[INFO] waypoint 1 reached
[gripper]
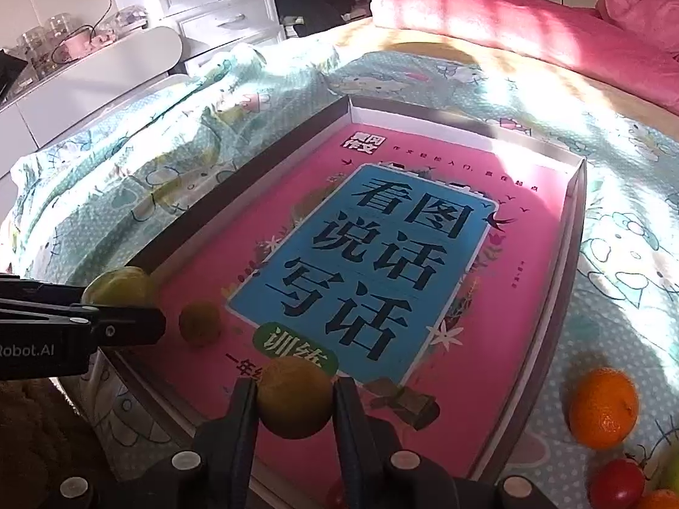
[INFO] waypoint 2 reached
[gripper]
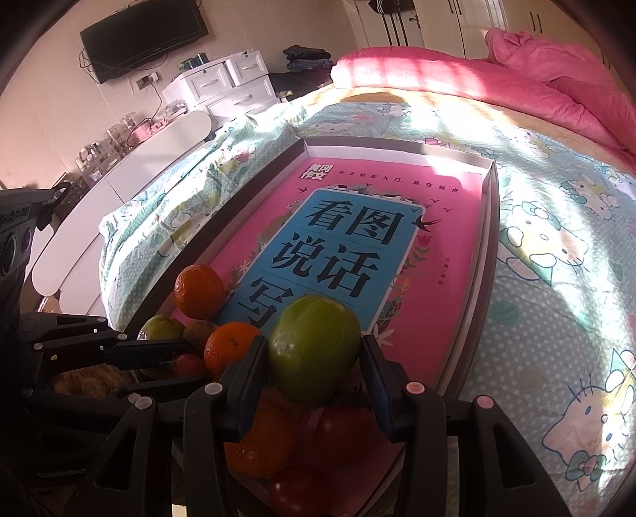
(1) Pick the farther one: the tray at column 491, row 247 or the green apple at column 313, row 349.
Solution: The tray.
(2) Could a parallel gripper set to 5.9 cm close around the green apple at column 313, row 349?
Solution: Yep.
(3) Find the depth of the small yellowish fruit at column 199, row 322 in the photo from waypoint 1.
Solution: 19.4 cm.
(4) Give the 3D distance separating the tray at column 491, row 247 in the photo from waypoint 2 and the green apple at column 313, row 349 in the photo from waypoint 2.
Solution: 12.1 cm.
